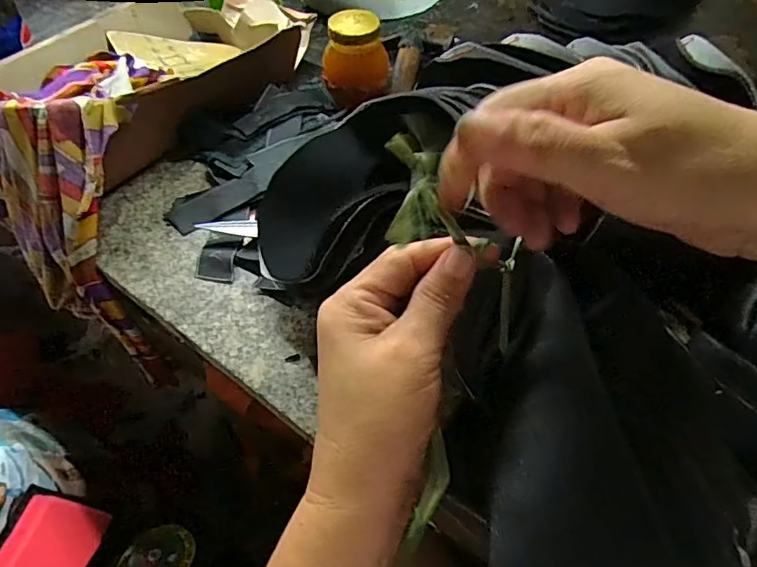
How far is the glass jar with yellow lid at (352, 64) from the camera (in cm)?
56.4
